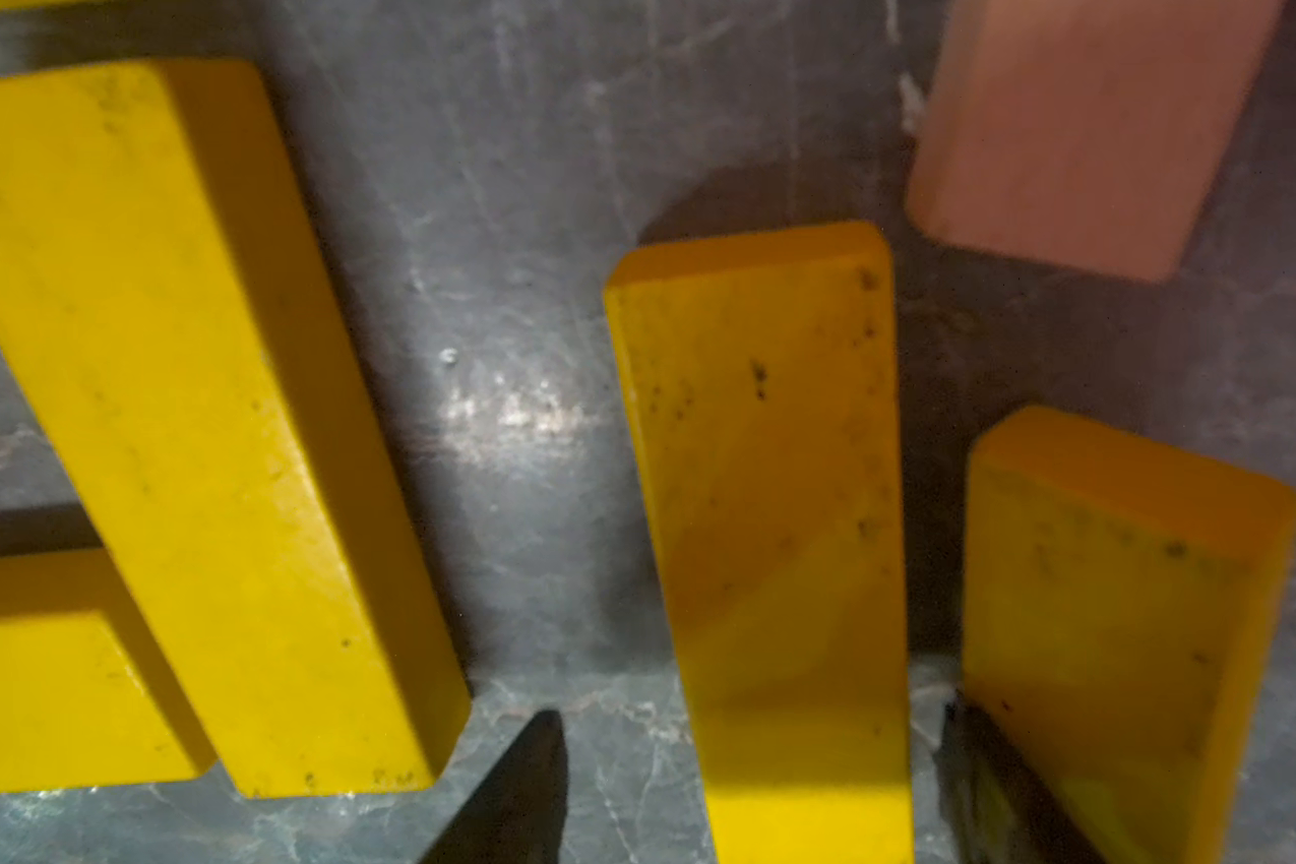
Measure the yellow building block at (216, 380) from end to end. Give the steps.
Physical size ~ 8.9 cm
Opposite edges: (53, 71), (428, 782)
Apparent size = sqrt((428 - 53)**2 + (782 - 71)**2) = 804 px
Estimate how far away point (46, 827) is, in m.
0.12
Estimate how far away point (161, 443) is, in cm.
7.9
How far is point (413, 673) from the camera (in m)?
0.09
